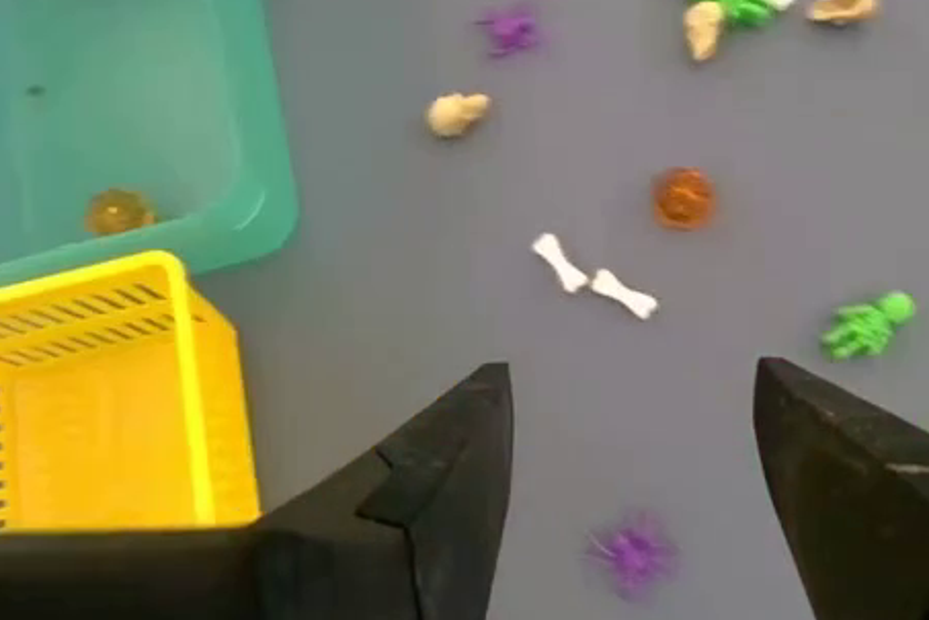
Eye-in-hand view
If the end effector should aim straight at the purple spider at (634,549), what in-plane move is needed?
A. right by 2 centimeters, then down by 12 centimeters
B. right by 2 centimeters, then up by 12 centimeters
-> A
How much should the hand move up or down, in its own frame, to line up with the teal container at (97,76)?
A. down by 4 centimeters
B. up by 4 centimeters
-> B
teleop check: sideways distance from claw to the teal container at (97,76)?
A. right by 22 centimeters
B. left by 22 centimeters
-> B
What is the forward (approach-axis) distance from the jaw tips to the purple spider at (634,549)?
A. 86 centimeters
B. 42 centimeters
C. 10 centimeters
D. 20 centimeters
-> C
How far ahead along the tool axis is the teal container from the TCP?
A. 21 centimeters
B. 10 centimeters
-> A
